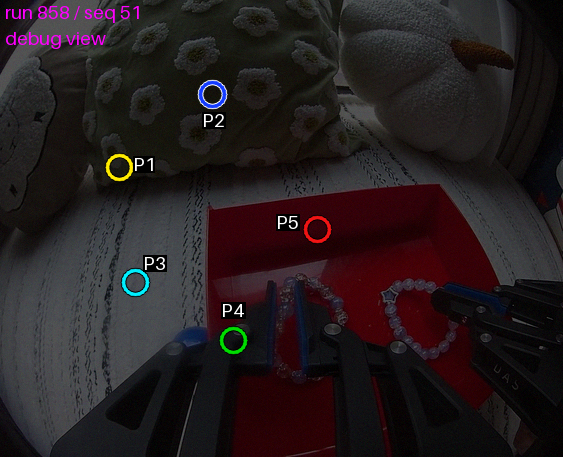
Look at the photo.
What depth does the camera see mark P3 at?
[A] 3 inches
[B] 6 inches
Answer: [B]
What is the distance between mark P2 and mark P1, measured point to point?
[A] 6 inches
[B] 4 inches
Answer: [A]
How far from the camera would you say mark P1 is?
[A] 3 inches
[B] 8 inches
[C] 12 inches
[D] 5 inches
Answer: [B]
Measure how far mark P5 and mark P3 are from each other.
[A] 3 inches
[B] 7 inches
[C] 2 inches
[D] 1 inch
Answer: [B]
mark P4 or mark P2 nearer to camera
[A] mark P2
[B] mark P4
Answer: [B]
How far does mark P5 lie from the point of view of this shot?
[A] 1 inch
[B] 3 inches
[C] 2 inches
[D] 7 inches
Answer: [D]
